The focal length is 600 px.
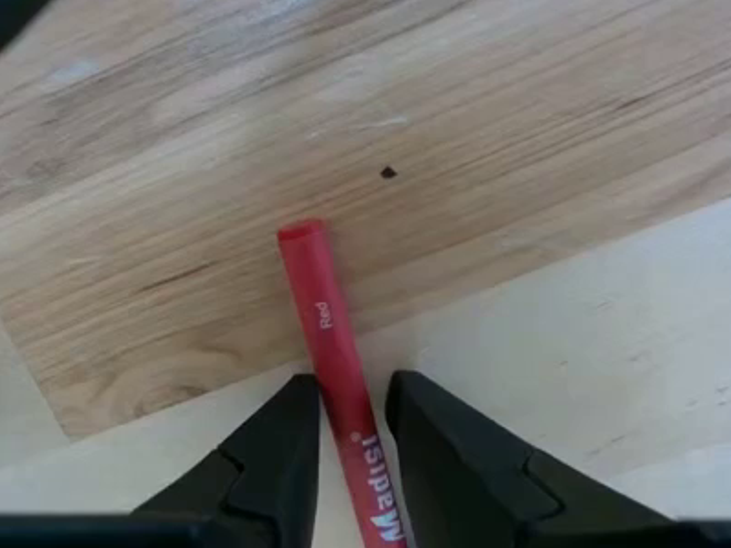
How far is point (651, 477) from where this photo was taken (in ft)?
0.348

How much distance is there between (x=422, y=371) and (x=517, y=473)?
0.032 m

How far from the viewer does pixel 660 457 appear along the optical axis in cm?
10.5

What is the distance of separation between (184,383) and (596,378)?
0.068 m

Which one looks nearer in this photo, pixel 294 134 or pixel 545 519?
pixel 545 519

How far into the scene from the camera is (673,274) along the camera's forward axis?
97mm

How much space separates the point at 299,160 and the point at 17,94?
0.139 ft

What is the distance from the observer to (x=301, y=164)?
0.291 ft

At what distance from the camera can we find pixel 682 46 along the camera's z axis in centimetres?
8.8

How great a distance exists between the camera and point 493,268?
0.095 meters

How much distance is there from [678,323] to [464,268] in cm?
3.6

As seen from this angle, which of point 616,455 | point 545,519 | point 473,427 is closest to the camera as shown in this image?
point 545,519

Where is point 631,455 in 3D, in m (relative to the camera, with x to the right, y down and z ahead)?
(0.045, 0.031, 0.105)

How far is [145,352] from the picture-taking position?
3.73 inches

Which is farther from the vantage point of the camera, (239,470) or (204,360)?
(204,360)

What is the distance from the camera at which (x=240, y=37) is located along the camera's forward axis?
83mm

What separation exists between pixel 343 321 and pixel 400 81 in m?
0.036

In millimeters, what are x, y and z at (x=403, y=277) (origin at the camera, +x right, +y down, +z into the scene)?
(6, 1, 94)

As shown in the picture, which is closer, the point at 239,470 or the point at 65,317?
the point at 239,470

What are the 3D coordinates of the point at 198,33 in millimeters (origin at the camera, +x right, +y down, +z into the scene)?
(-24, -34, 83)

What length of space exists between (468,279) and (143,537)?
7.0 centimetres

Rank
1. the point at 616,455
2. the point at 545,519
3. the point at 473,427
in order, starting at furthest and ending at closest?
the point at 616,455 > the point at 473,427 > the point at 545,519

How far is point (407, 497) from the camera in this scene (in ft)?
0.314
